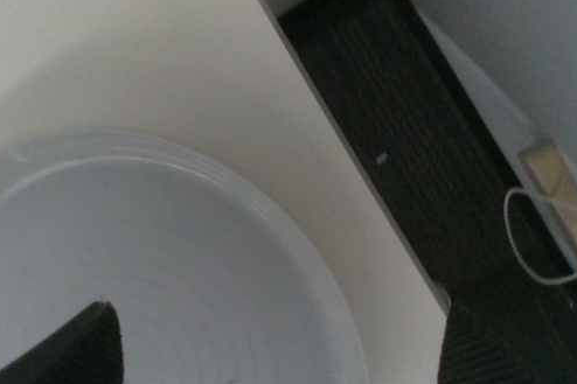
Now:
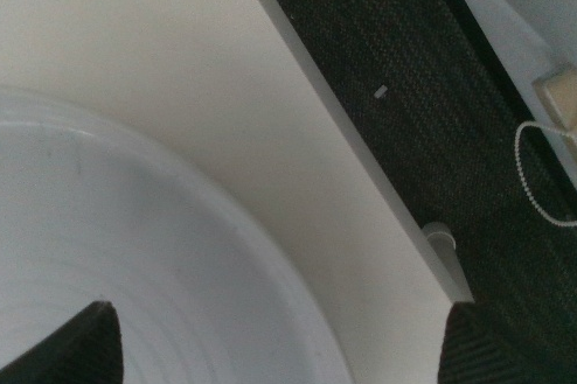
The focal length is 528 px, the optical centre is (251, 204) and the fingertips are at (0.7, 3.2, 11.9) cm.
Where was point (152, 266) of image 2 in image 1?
[215, 266]
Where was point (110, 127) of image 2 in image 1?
[199, 161]
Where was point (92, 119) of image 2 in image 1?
[187, 155]
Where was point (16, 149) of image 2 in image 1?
[123, 176]
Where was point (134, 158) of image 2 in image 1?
[212, 185]
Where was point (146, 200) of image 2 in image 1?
[216, 216]
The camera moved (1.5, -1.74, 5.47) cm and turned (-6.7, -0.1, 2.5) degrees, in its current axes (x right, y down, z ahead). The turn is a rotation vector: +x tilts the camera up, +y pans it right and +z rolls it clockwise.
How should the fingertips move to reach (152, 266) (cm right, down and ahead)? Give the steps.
Same point in image 1: (215, 266)
Lens distortion: small
Without the rotation = (215, 266) rotated by (6.7, 0.1, -2.5) degrees = (218, 205)
Disparity in x = 218 - 152 = 66 px
Pixels from centre = 218 - 251 = -33 px
Depth = (focal length × move right - pixels from centre × move ahead) / disparity = (528 × 1.5 - (-33) × 5.47) / 66 = (792 - (-180.51)) / 66 = 972.51 / 66 = 14.7 cm
Right of the camera = (x - centre x) × depth / focal length = (152 - 251) × 14.7 / 528 = -2.8 cm
Down from the camera = (y - centre y) × depth / focal length = (266 - 204) × 14.7 / 528 = 1.7 cm
Offset = (right, down, depth) - fingertips = (-2.8, 1.7, 14.7) - (0.7, 3.2, 11.9) = (-3.5, -1.5, 2.8) cm
Between the fingers? no
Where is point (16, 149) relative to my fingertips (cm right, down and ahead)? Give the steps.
Same point in image 1: (123, 176)
Lens distortion: small
Without the rotation = (123, 176) rotated by (6.7, 0.1, -2.5) degrees = (120, 119)
Disparity in x = 120 - 16 = 104 px
Pixels from centre = 120 - 251 = -131 px
Depth = (focal length × move right - pixels from centre × move ahead) / disparity = (528 × 1.5 - (-131) × 5.47) / 104 = (792 - (-716.57)) / 104 = 1508.57 / 104 = 14.5 cm
Right of the camera = (x - centre x) × depth / focal length = (16 - 251) × 14.5 / 528 = -6.5 cm
Down from the camera = (y - centre y) × depth / focal length = (149 - 204) × 14.5 / 528 = -1.5 cm
Offset = (right, down, depth) - fingertips = (-6.5, -1.5, 14.5) - (0.7, 3.2, 11.9) = (-7.2, -4.7, 2.6) cm
Between the fingers? no
